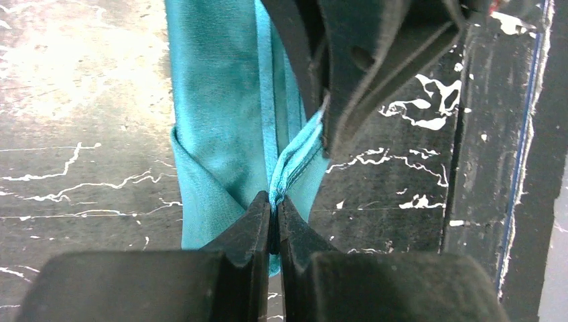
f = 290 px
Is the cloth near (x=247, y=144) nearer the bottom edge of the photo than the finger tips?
No.
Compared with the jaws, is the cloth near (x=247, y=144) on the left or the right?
Left.
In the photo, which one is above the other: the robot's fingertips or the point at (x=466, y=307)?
The robot's fingertips.
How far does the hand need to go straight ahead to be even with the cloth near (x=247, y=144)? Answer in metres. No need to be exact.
0.05 m.
